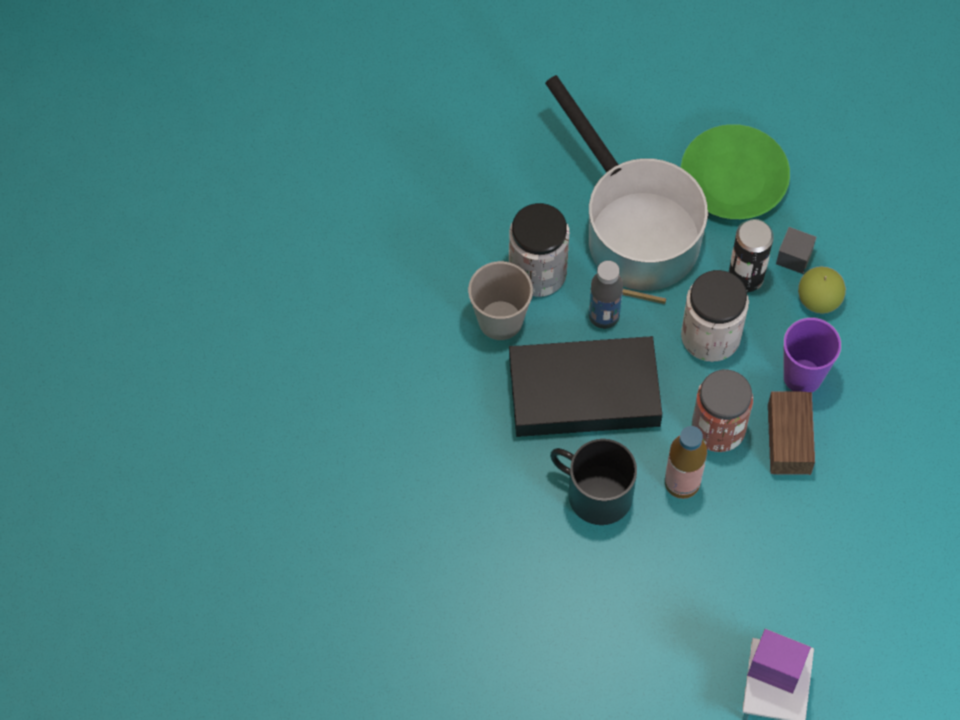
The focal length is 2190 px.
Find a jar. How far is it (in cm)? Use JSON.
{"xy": [714, 315], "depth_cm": 304.5}
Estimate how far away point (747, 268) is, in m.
3.138
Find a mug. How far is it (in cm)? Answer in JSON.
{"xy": [599, 480], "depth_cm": 308.1}
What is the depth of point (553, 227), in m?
3.098
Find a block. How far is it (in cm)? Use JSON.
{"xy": [795, 250], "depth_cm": 319.0}
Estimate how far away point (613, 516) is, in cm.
303.2
